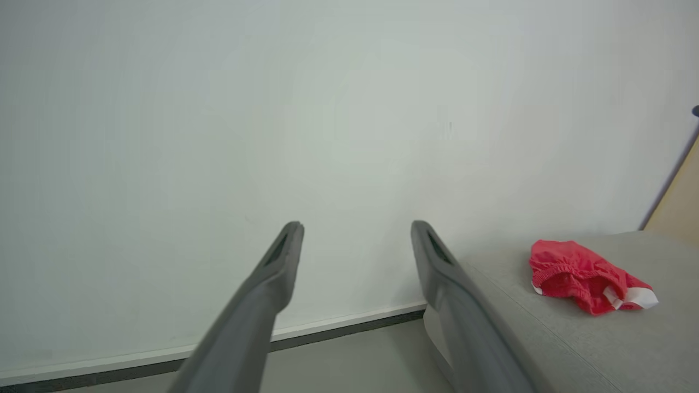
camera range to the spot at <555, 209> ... 83.9 cm.
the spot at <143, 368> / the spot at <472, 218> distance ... 83.5 cm.
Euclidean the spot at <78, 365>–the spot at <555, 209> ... 124.9 cm.
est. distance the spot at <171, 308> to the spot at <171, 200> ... 22.1 cm.
